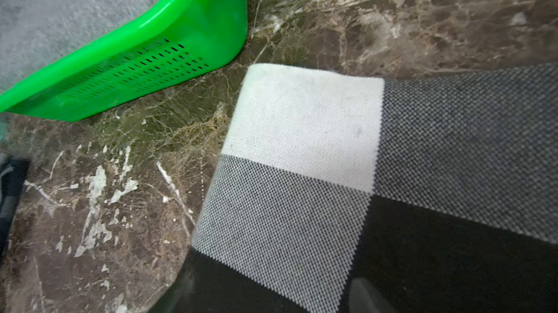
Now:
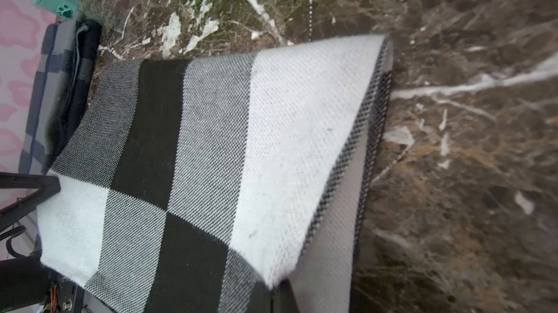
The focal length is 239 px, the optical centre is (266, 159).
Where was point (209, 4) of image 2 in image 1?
[130, 165]
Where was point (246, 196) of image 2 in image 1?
out of view
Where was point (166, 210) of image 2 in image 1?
out of view
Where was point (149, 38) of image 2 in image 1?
[77, 184]
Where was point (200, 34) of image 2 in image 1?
[123, 189]
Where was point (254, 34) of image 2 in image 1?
[165, 198]
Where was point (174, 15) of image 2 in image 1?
[100, 167]
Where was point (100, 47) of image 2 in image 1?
[27, 183]
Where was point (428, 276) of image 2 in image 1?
out of view
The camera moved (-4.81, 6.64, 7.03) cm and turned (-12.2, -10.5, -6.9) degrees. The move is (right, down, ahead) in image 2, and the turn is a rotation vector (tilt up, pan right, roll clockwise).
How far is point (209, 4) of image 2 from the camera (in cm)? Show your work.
In image 1: (130, 165)
Lens distortion: small, but non-square pixels can throw off triangulation
Depth ≈ 22.5 cm
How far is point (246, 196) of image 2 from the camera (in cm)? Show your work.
In image 1: out of view, so can't triangulate
Depth ≈ 14.5 cm
